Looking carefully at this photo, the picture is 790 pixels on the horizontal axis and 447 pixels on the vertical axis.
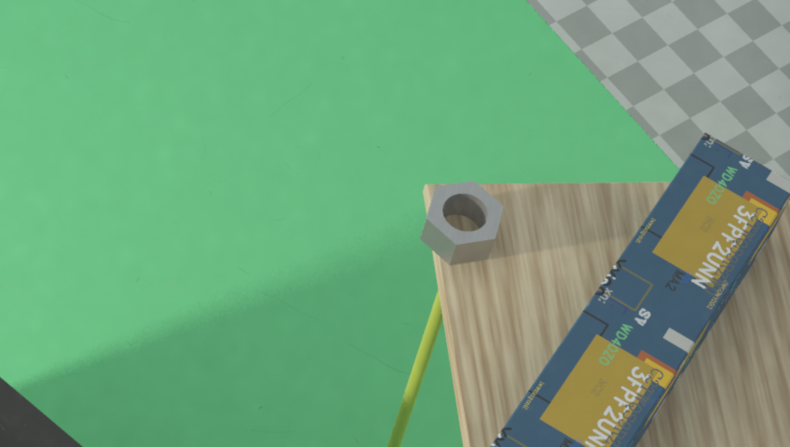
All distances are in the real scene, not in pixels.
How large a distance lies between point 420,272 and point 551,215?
31.8cm

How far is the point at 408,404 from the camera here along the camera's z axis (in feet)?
4.344

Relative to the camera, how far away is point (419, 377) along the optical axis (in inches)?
51.27

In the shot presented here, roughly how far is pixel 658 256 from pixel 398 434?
0.248m

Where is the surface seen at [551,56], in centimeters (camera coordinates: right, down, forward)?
(9.6, -10.3, 162.2)

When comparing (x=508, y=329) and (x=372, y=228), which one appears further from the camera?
(x=372, y=228)

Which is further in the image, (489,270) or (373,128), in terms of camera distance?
(373,128)

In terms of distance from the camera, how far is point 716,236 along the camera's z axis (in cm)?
116.1

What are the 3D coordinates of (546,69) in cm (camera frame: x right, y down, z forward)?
(9.3, -9.5, 161.5)

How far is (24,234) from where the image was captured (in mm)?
1485

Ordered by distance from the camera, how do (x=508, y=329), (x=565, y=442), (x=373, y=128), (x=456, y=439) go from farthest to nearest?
1. (x=373, y=128)
2. (x=456, y=439)
3. (x=508, y=329)
4. (x=565, y=442)

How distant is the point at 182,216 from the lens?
151.0 cm

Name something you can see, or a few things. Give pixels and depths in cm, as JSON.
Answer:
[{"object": "nut", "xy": [466, 206], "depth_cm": 118.9}]

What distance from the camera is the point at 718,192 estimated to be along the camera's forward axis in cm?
117.4

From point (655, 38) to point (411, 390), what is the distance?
47.12 inches

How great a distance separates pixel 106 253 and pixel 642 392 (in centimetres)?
46.7

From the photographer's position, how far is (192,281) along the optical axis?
58.50 inches

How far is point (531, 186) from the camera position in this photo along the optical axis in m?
1.211
